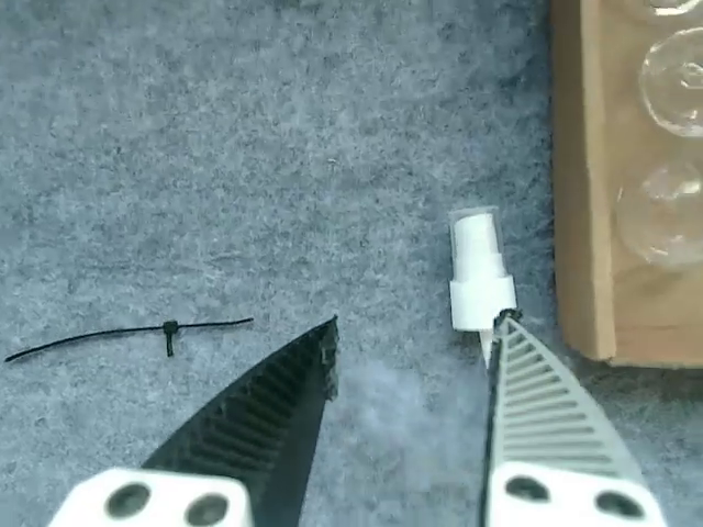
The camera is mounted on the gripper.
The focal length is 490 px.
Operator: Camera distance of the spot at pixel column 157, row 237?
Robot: I'd estimate 19.8 centimeters.
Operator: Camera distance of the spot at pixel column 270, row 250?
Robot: I'd estimate 19.3 centimeters.
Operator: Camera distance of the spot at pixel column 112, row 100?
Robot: I'd estimate 19.8 centimeters.
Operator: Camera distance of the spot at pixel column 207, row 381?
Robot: I'd estimate 19.9 centimeters.
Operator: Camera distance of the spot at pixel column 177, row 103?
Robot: I'd estimate 19.4 centimeters.
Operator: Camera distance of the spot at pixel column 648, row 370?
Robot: I'd estimate 17.8 centimeters.
